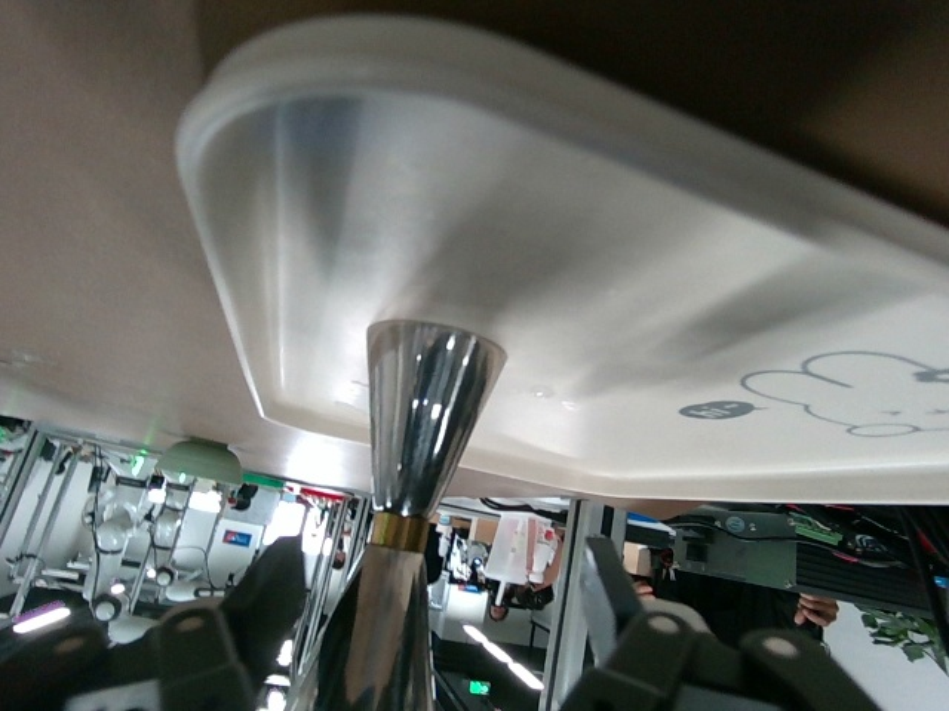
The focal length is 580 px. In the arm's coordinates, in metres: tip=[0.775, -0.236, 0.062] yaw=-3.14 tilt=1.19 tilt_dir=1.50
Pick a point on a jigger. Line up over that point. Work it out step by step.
Jigger: pixel (433, 374)
Where the gripper would land: (481, 367)
Error right in the image ≈ -0.011 m
Error up in the image ≈ 0.029 m
Image right, in the arm's axes = (cos(yaw), sin(yaw)) = (cos(-3.14), sin(-3.14)) = (-1.000, -0.002)
Image up, in the arm's axes = (-sin(yaw), cos(yaw)) = (0.002, -1.000)
Move = error right × image right + error up × image up = -0.011 × (-1.000, -0.002) + 0.029 × (0.002, -1.000) = (0.011, -0.029) m
Target = tip + move = (0.775, -0.236) + (0.011, -0.029) = (0.786, -0.265) m
Length of the move = √(0.011² + (-0.029)²) = 0.031 m
Already lined up (within 0.02 m)? 0.031 ≥ 0.02, so no
